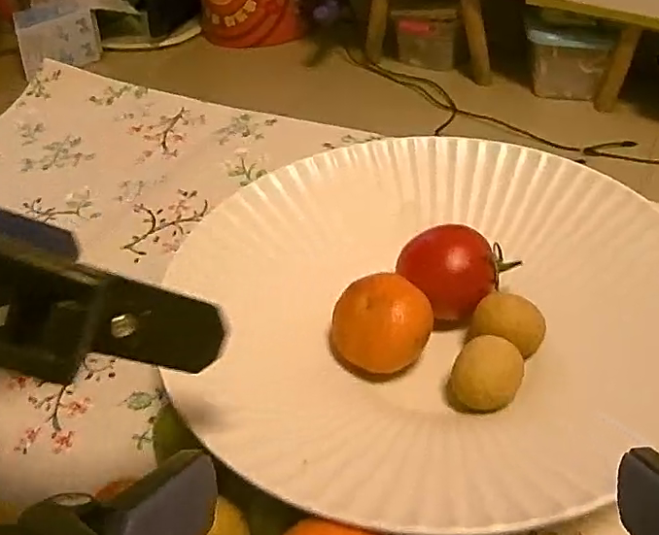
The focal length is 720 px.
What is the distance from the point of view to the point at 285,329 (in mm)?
280

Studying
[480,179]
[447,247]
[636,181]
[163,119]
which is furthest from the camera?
[636,181]

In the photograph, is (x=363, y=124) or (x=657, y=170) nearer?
(x=657, y=170)

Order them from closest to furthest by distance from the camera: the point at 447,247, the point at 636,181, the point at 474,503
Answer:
the point at 474,503, the point at 447,247, the point at 636,181

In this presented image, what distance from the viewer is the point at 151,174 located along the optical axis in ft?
1.364

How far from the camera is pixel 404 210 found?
1.064 feet

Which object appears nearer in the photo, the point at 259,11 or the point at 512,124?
the point at 512,124

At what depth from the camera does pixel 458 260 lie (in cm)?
27.7

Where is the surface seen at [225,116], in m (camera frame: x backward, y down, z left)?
(-0.460, -0.098, 0.069)

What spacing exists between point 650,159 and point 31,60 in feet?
4.016

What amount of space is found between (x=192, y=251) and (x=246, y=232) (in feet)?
0.090

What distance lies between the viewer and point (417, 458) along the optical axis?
0.226 meters

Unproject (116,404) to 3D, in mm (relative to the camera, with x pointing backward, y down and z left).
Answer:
(-280, 54, 87)

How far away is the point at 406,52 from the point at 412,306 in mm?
1124

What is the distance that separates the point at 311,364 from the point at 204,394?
52 millimetres

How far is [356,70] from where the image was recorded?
4.336 feet

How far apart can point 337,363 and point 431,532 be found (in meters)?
0.104

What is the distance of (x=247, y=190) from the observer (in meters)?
0.314

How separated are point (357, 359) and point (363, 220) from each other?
0.262ft

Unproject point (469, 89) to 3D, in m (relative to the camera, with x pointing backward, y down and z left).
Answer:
(-1.228, -0.313, -0.241)

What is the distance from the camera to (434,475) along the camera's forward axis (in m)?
0.214

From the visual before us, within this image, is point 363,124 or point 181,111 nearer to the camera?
point 181,111

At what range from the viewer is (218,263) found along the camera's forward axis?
28.7 centimetres
